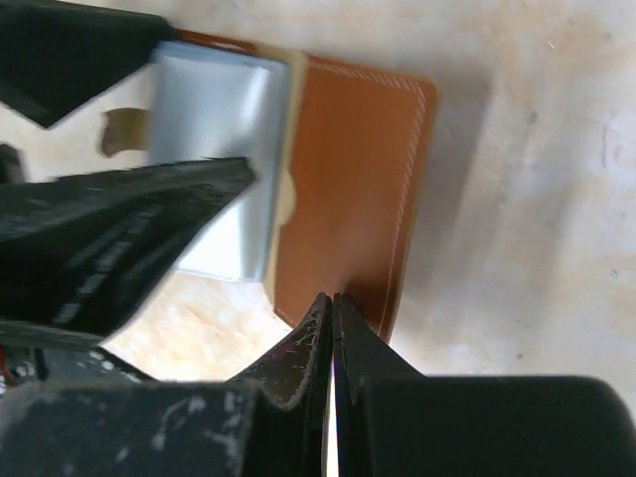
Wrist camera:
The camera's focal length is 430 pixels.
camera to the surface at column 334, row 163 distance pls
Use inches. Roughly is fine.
Approximately 6 inches.

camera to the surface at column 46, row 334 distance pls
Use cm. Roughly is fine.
Approximately 14 centimeters.

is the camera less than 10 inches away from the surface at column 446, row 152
Yes.

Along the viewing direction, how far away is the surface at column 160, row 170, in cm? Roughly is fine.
Approximately 14 centimeters.

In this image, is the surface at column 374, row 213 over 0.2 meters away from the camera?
No.

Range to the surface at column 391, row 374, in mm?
Approximately 78 millimeters.

